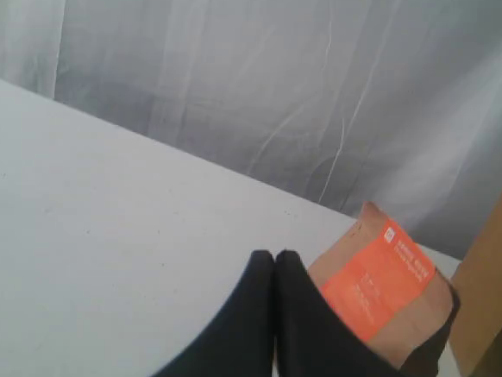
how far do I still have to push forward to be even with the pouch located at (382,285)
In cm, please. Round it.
Approximately 17 centimetres.

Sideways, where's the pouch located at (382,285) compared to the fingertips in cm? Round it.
Right 8 centimetres.

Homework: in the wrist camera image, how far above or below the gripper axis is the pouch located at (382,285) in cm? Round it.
Down 13 centimetres.

